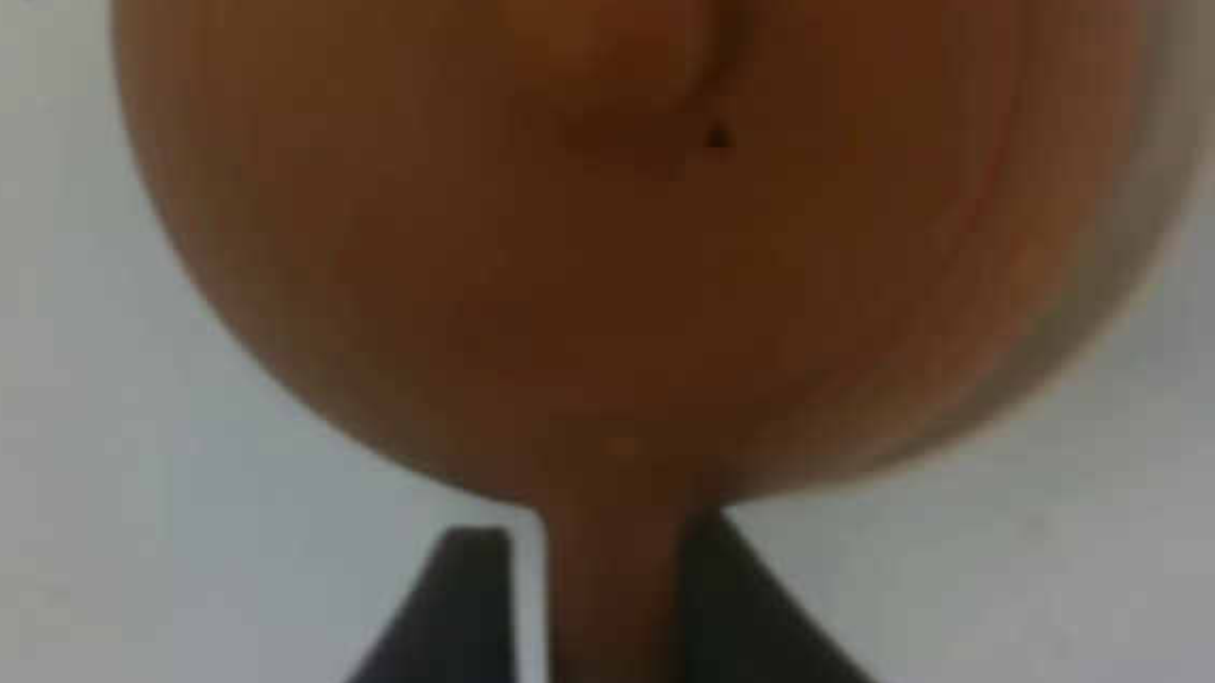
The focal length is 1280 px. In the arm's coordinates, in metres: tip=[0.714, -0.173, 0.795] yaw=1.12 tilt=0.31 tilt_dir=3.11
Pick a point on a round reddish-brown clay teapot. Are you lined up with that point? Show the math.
Round reddish-brown clay teapot: pixel (628, 112)
Spot straight below the gripper: (608, 459)
Gap right in the image ≈ 0.003 m
Gap up in the image ≈ 0.045 m
Image right, in the arm's axes = (cos(yaw), sin(yaw)) = (cos(1.12), sin(1.12)) = (0.436, 0.900)
Image up, in the arm's axes = (-sin(yaw), cos(yaw)) = (-0.900, 0.436)
Move = gap right × image right + gap up × image up = 0.003 × (0.436, 0.900) + 0.045 × (-0.900, 0.436) = (-0.039, 0.022) m
New position = tip + move = (0.714, -0.173) + (-0.039, 0.022) = (0.675, -0.151) m
Distance to move = √((-0.039)² + 0.022²) = 0.045 m
Lined up (within 0.02 m)? 0.045 ≥ 0.02, so no
